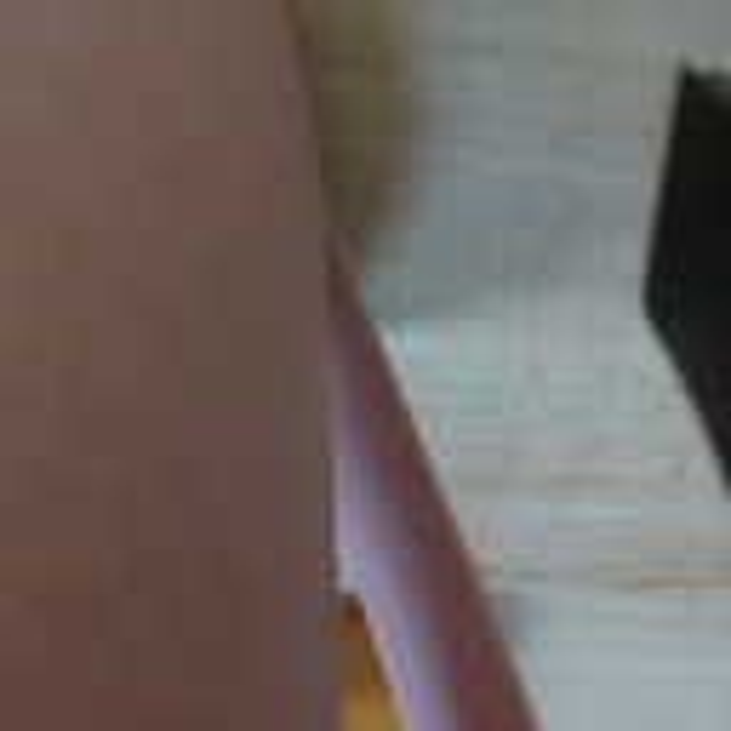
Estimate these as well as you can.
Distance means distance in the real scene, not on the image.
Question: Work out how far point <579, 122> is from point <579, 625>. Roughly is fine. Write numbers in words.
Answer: Ninety-eight millimetres

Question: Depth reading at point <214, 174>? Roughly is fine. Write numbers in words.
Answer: Seventy millimetres

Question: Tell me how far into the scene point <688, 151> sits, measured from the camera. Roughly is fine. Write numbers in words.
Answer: One hundred twenty millimetres

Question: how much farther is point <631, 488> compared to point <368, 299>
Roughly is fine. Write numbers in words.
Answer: Twenty-seven millimetres

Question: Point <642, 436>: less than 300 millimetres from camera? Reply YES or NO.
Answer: YES

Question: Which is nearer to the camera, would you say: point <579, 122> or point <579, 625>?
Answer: Point <579, 122>

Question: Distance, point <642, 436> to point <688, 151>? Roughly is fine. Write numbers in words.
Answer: Fifty millimetres

